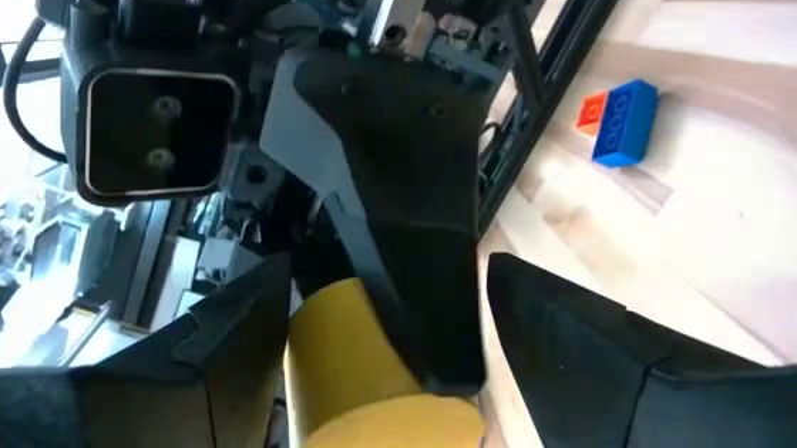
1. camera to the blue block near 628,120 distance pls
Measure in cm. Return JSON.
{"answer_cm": 35.2}
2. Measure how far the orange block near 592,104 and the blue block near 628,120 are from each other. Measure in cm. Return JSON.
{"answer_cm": 5.4}
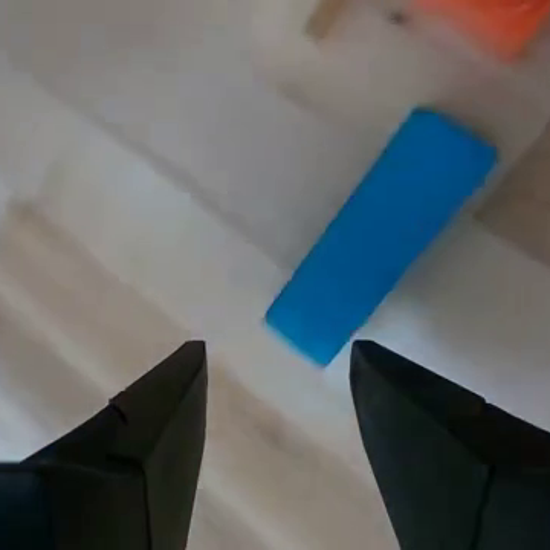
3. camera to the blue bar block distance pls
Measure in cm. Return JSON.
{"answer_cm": 12.7}
